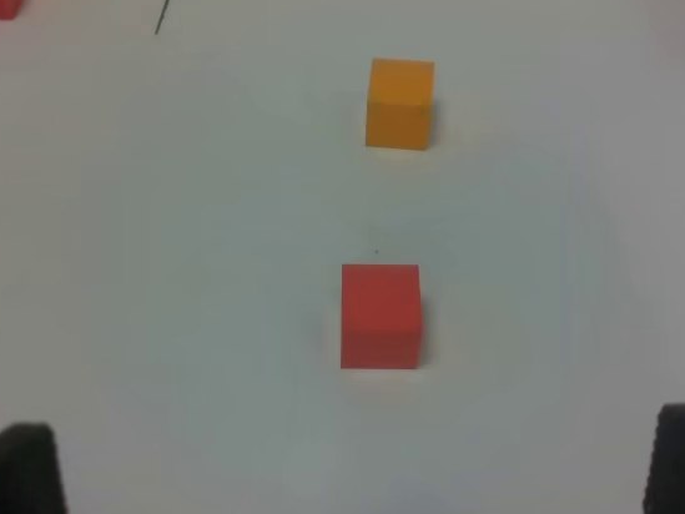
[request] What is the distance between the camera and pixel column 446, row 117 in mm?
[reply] 530
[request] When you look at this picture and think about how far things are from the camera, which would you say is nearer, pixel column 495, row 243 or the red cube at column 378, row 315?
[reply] red cube at column 378, row 315
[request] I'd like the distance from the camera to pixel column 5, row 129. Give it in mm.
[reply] 501
